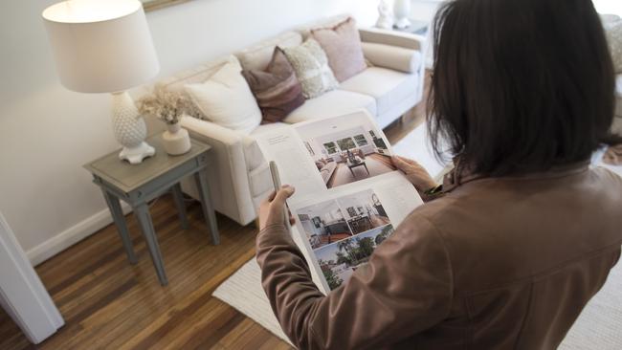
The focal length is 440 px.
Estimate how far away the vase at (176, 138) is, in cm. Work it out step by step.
Edge pixels: (177, 122), (177, 155)
True size: about 15.0 cm
Size in pixels = 155 - 122 = 33 px
Depth = focal length * true size / size in pixels = 440 * 15.0 / 33 = 200.0 cm
